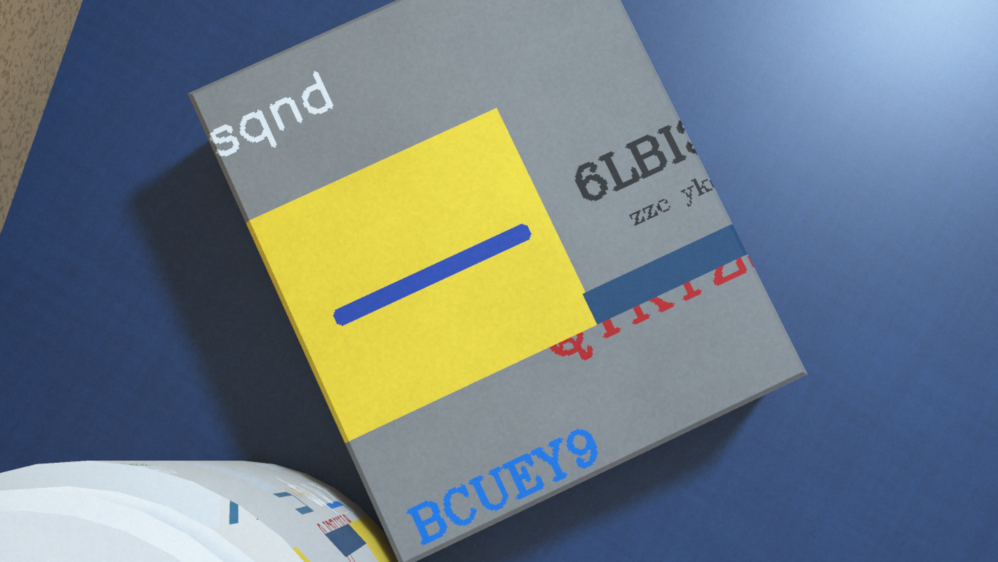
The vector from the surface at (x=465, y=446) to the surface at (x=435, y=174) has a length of 0.046 m.
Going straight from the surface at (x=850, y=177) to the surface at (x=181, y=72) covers 0.129 m.
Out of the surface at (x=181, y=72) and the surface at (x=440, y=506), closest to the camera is the surface at (x=440, y=506).
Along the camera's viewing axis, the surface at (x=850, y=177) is 0.248 m out.
